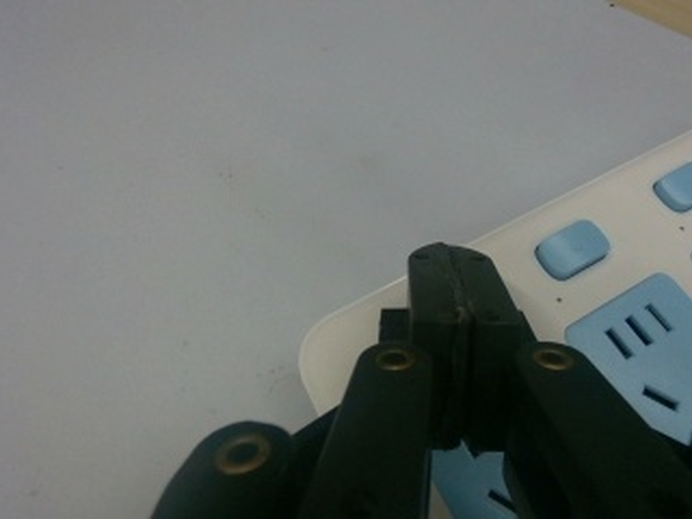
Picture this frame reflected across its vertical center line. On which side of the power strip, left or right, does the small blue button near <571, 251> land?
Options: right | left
right
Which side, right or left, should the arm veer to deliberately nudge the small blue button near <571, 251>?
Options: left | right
right
